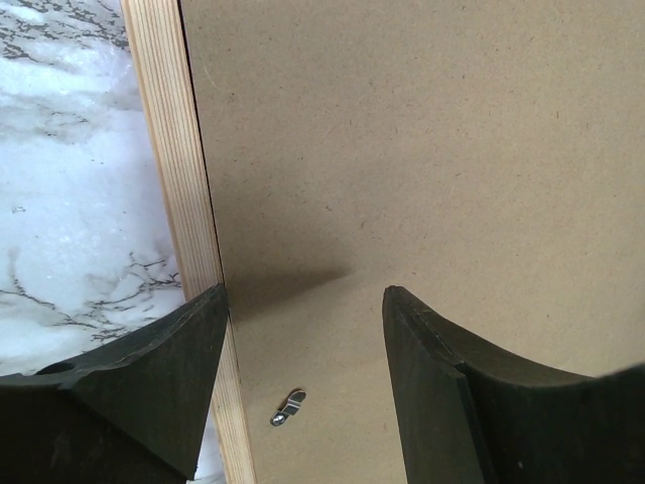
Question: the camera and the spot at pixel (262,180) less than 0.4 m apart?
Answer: yes

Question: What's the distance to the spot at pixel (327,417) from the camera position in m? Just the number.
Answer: 0.212

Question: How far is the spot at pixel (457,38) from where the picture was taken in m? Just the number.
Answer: 0.160

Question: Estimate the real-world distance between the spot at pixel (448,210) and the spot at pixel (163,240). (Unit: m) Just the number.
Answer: 0.130

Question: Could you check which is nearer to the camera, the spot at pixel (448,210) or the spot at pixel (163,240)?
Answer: spot at pixel (163,240)

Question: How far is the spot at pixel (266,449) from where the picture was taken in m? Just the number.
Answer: 0.210

